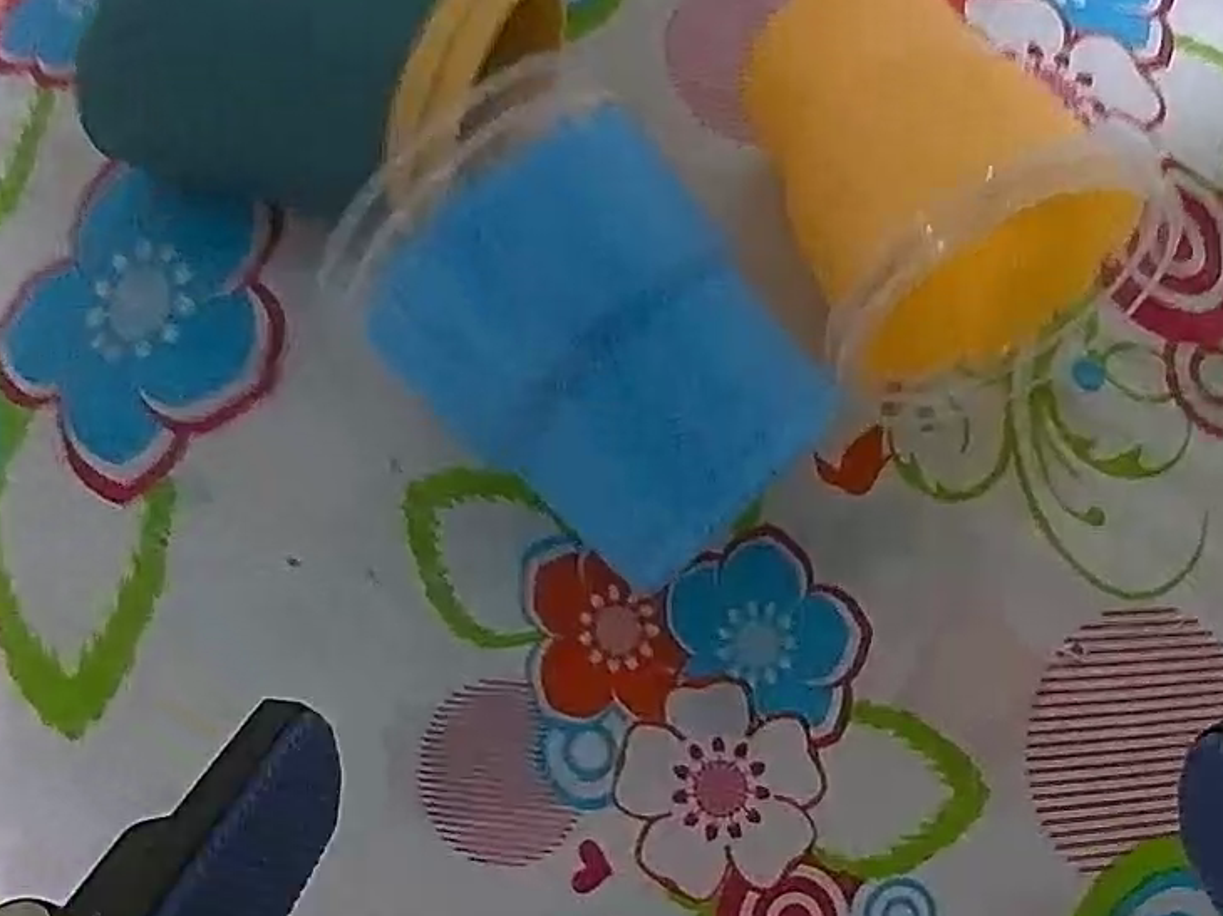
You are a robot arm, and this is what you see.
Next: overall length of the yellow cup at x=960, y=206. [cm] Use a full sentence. Taking its longest dimension, the yellow cup at x=960, y=206 measures about 8.7 centimeters.
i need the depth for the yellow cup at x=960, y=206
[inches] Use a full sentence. From where the picture was taken, the yellow cup at x=960, y=206 is about 6.5 inches away.
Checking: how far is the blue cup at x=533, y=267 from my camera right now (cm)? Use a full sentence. The depth of the blue cup at x=533, y=267 is 16.1 centimeters.
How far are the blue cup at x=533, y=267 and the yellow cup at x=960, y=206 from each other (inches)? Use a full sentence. The segment joining the blue cup at x=533, y=267 and the yellow cup at x=960, y=206 has a length of 2.8 inches.
